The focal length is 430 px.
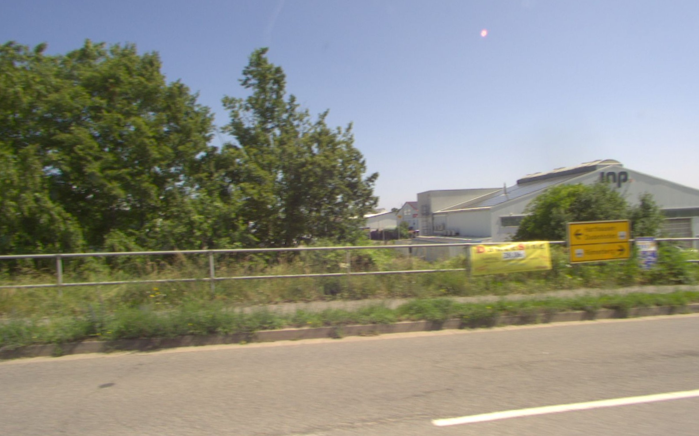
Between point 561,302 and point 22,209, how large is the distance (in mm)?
12161

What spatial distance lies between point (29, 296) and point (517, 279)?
1099 cm

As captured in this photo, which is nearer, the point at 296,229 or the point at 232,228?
the point at 296,229

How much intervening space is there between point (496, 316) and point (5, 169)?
11574mm

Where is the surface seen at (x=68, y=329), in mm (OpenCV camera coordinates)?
(-3962, 1520, 6195)

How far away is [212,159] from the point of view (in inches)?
499

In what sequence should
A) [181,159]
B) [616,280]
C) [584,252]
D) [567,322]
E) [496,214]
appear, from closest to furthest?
[567,322]
[616,280]
[584,252]
[181,159]
[496,214]

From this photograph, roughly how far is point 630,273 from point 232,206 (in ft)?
35.9

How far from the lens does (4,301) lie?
879 cm

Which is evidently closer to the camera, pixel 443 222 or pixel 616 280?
pixel 616 280

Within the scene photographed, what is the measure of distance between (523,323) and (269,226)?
785 cm

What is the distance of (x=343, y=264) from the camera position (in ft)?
36.9

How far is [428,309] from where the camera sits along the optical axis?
741 cm

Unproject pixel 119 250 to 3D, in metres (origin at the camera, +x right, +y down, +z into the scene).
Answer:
(-5.87, 0.80, 11.25)

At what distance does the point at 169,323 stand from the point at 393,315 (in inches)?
138

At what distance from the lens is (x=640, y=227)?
22.3 meters

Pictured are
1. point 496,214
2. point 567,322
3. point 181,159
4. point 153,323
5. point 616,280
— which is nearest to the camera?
point 153,323

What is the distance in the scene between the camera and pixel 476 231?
4941 cm

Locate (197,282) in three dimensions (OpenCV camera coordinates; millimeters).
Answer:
(-3272, 1351, 9452)

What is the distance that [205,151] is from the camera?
1222 cm

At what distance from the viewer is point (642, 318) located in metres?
7.74

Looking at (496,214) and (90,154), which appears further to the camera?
(496,214)

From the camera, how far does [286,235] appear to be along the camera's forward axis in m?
13.1
